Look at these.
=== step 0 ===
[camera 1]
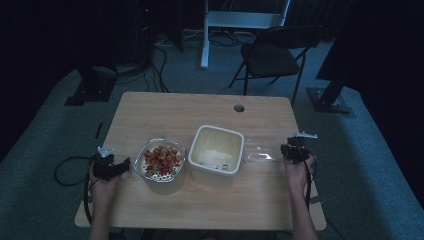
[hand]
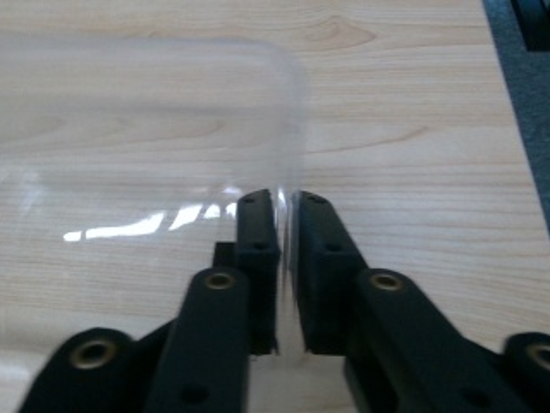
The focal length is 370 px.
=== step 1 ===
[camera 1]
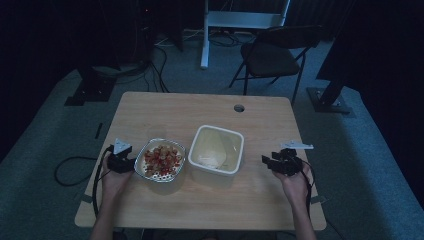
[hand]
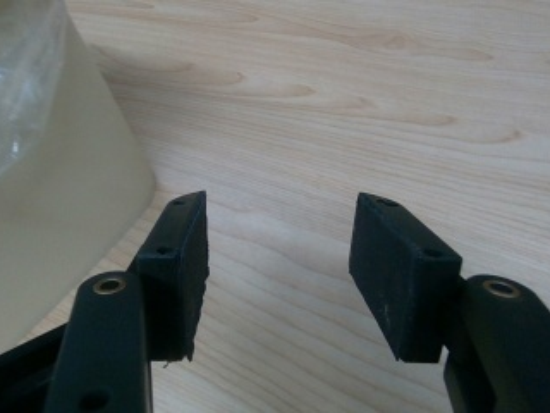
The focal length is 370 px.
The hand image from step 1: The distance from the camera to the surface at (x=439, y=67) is 10 inches.
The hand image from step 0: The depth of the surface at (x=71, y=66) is 8 inches.
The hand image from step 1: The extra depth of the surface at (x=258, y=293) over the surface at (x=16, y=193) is 2 inches.
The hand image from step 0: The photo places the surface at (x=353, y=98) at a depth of 8 inches.
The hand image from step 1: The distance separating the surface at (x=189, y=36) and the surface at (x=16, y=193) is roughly 8 inches.
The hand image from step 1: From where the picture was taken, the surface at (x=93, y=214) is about 7 inches away.
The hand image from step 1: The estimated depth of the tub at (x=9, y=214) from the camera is 5 inches.
